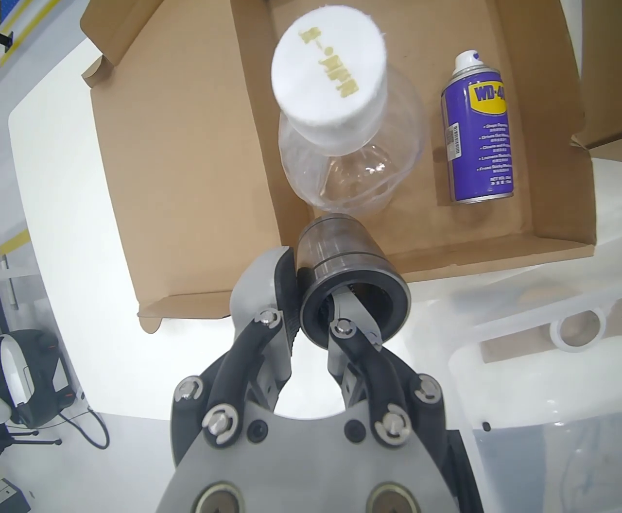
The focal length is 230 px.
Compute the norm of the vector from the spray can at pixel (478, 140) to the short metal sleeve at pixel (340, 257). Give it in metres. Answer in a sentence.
The segment joining the spray can at pixel (478, 140) and the short metal sleeve at pixel (340, 257) has a length of 0.144 m.

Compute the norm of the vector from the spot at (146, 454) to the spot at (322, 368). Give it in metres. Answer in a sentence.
The segment joining the spot at (146, 454) and the spot at (322, 368) has a length of 2.093 m.

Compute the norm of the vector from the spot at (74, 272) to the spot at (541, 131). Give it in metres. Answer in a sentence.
The segment joining the spot at (74, 272) and the spot at (541, 131) has a length of 0.620 m.

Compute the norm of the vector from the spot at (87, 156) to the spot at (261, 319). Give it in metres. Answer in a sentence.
The segment joining the spot at (87, 156) and the spot at (261, 319) has a length of 0.419 m.

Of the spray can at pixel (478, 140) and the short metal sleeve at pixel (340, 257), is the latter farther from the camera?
no

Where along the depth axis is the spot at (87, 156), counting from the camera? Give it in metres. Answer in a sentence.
Along the camera's viewing axis, the spot at (87, 156) is 0.318 m out.

